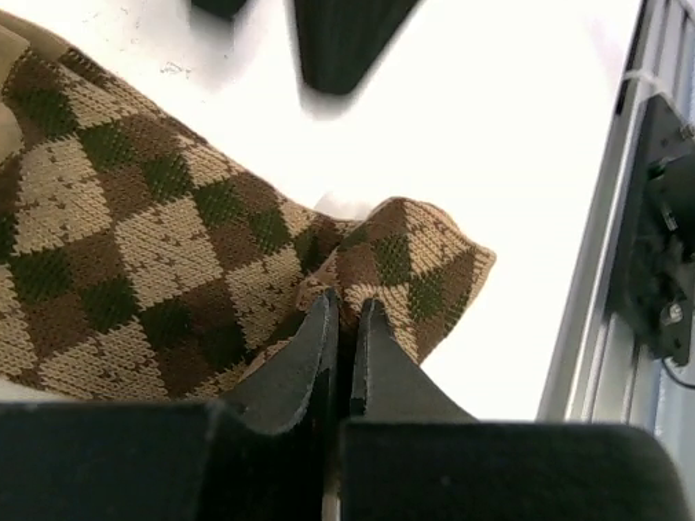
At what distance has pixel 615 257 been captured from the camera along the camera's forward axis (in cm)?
29.5

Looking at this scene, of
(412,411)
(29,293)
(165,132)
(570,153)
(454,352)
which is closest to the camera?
(412,411)

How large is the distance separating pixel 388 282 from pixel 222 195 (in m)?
0.056

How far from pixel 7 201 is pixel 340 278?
0.084m

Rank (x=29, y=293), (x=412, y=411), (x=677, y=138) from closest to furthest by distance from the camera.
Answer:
(x=412, y=411)
(x=29, y=293)
(x=677, y=138)

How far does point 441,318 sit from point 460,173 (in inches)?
4.04

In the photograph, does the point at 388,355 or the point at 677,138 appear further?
the point at 677,138

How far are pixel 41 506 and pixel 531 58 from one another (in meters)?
0.331

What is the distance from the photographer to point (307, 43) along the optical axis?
0.100 m

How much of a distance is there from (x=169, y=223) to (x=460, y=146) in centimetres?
14.6

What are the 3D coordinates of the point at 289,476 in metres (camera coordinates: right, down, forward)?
(-0.005, 0.020, 0.051)

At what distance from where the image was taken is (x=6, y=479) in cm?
3.3

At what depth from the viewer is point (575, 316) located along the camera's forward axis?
0.266 m

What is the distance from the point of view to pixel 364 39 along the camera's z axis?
10.0cm

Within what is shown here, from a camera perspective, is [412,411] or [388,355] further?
[388,355]

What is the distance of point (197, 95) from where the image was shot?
17.6 centimetres

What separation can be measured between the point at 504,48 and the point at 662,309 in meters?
0.172

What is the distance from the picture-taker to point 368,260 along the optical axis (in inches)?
6.00

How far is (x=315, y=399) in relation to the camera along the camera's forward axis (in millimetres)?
81

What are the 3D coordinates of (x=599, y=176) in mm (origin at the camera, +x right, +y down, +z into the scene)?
(153, -51, 318)

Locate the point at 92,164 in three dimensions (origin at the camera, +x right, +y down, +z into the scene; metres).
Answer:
(-0.067, -0.026, 0.145)

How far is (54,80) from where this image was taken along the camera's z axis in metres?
0.142

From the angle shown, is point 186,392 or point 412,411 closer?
point 412,411
